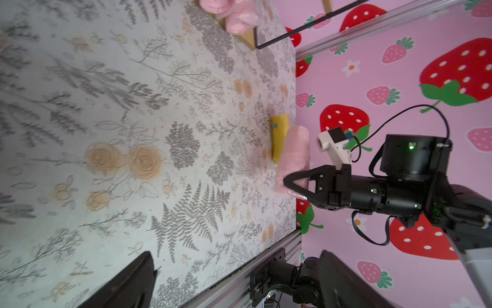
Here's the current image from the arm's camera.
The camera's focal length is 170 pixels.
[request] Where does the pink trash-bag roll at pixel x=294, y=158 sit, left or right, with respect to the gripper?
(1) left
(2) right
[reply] (2) right
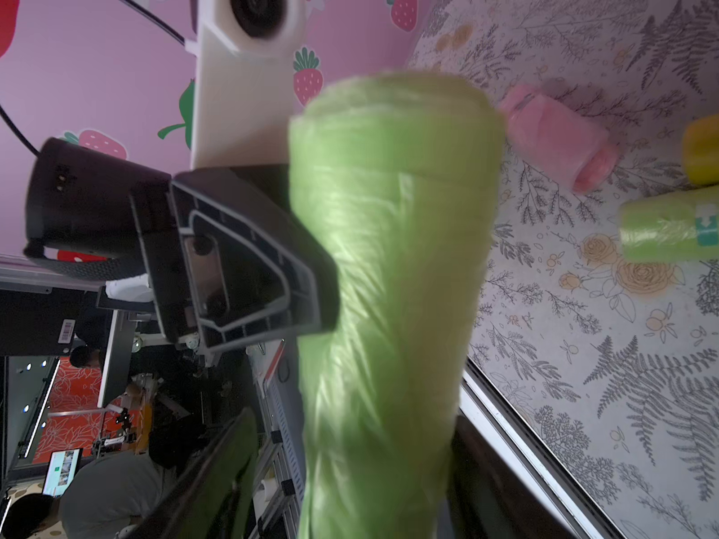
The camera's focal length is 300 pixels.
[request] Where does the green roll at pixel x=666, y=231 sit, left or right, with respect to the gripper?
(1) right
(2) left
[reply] (1) right
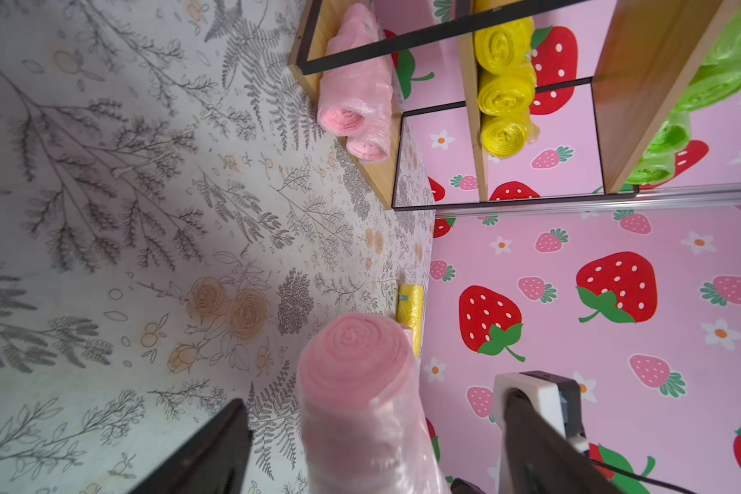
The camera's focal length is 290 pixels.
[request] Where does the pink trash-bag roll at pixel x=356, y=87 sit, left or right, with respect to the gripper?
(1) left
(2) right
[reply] (1) left
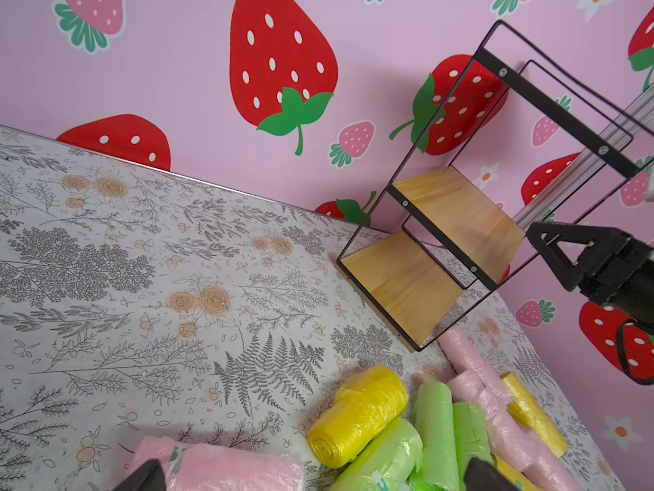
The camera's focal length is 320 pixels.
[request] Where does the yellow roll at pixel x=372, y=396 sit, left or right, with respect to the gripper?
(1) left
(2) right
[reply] (2) right
